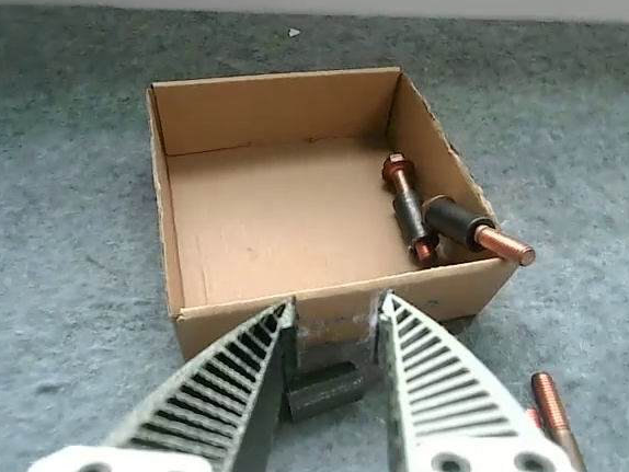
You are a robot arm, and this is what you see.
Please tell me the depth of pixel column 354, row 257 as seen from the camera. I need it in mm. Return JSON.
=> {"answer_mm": 273}
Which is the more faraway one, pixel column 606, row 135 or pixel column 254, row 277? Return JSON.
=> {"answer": "pixel column 606, row 135"}
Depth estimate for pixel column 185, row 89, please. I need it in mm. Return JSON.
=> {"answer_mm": 273}
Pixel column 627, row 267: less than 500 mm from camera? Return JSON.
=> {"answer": true}
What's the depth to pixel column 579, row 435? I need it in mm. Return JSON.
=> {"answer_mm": 221}
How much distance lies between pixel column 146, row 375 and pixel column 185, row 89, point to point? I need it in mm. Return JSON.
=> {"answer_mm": 151}
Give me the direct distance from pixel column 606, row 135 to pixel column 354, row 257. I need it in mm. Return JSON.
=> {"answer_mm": 227}
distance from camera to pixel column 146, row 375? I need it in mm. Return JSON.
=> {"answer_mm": 227}
